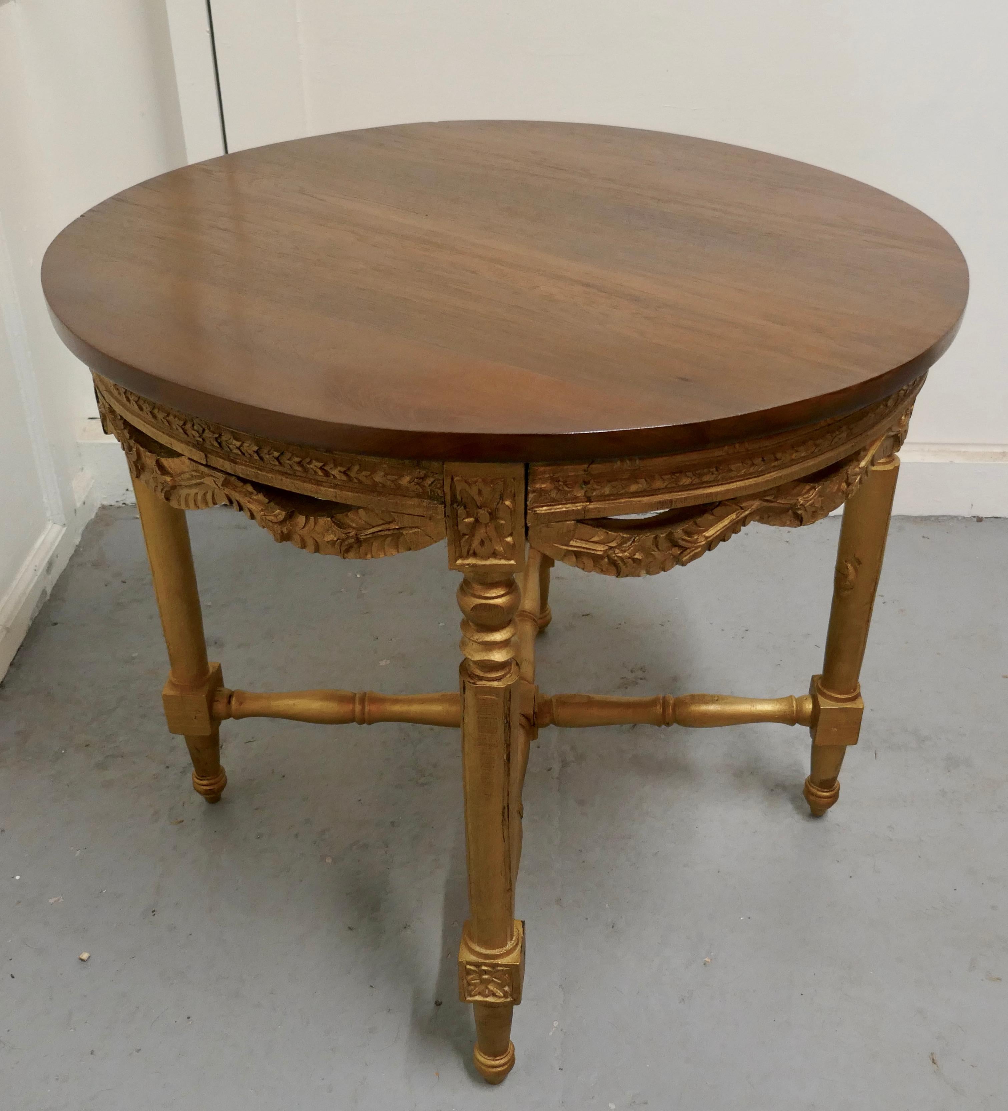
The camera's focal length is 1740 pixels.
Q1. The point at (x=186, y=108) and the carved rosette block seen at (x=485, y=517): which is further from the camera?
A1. The point at (x=186, y=108) lies farther out.

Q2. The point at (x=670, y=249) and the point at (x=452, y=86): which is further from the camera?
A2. The point at (x=452, y=86) lies farther out.

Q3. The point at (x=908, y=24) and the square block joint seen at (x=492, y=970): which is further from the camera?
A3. The point at (x=908, y=24) lies farther out.

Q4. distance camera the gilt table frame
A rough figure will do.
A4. The gilt table frame sits about 1.5 m away.

